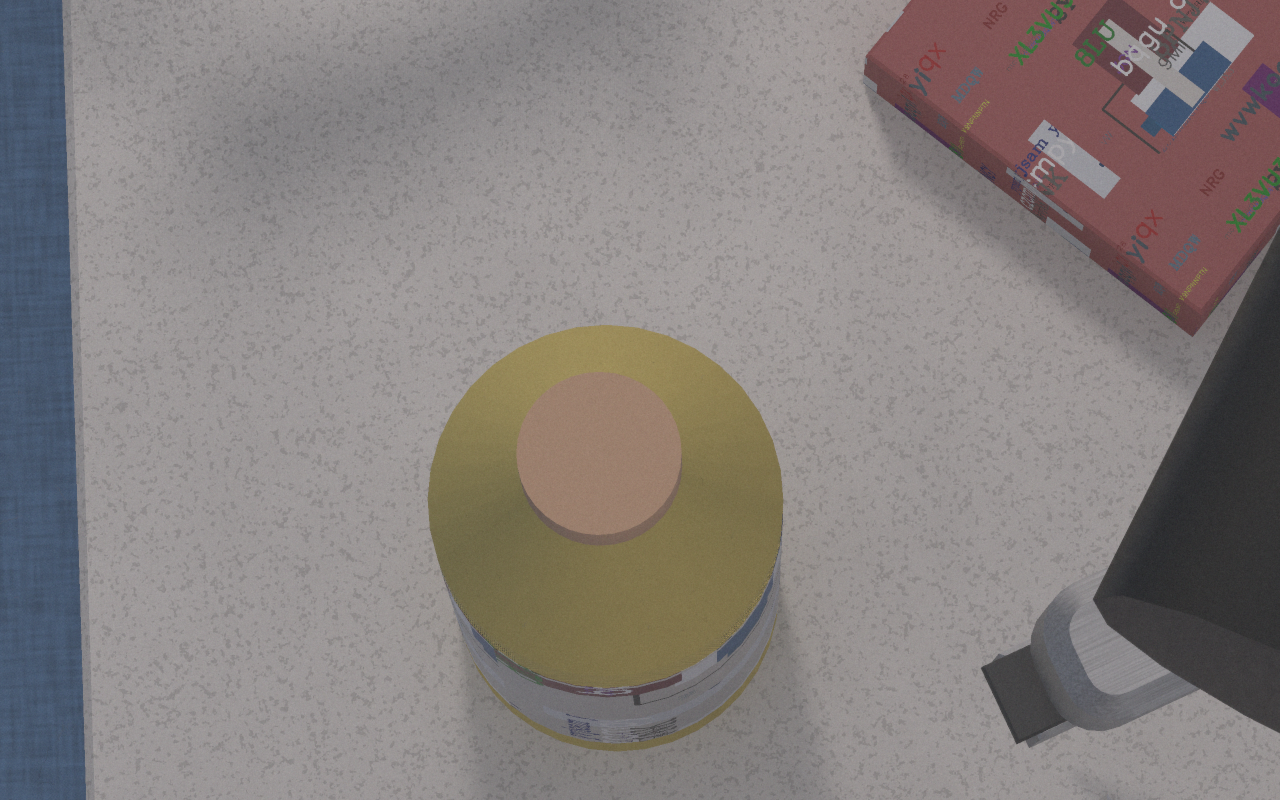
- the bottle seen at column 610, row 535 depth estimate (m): 1.09
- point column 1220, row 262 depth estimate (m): 1.25
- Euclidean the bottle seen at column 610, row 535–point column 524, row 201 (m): 0.20
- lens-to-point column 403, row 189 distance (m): 1.28
